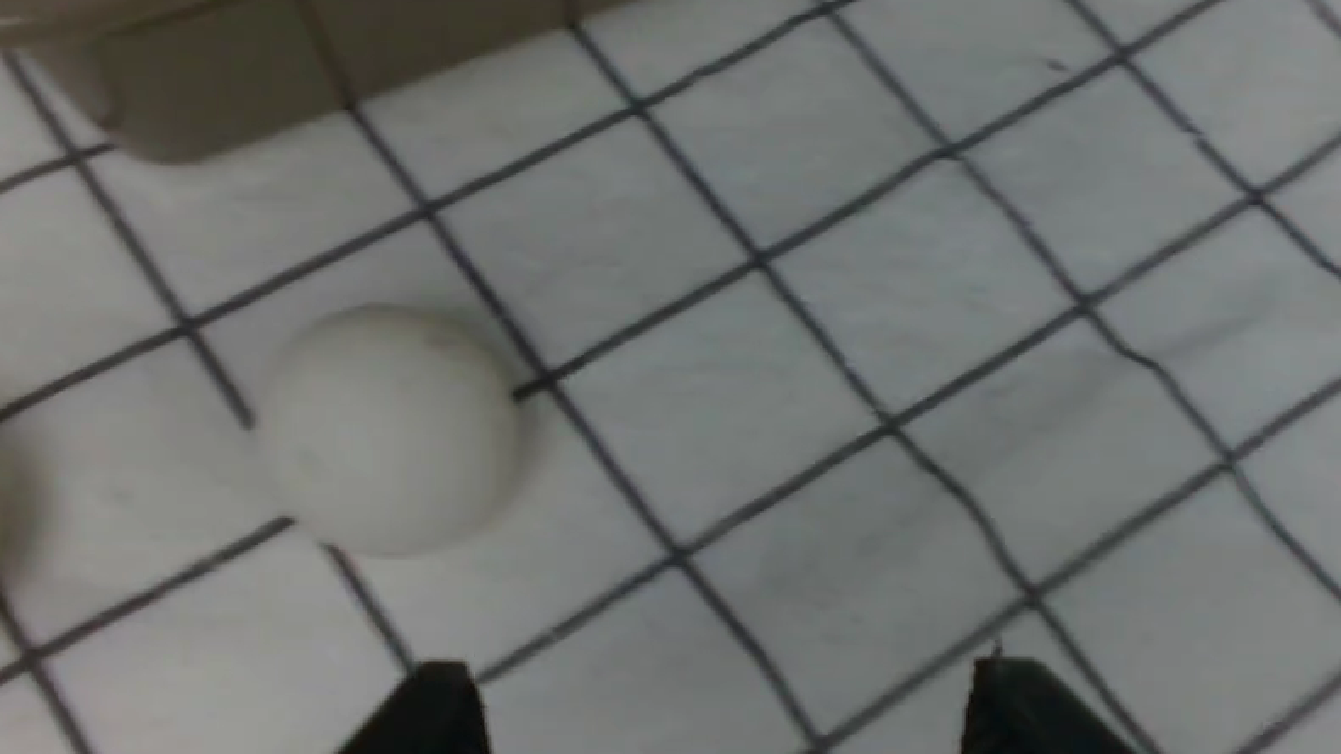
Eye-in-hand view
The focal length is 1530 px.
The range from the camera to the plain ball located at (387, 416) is 24.1 cm.
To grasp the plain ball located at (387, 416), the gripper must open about 4.1 cm.
